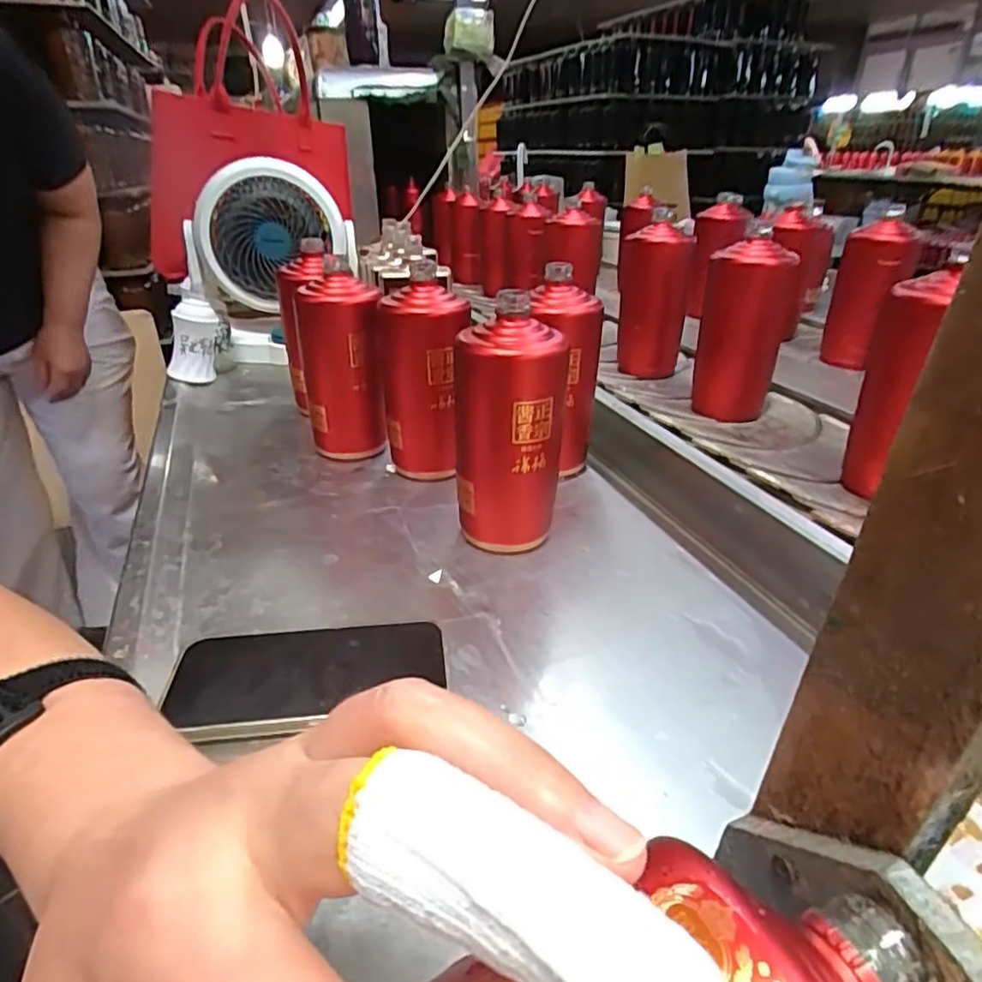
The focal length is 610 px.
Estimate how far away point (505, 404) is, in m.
0.437
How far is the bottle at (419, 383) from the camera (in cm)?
58.5
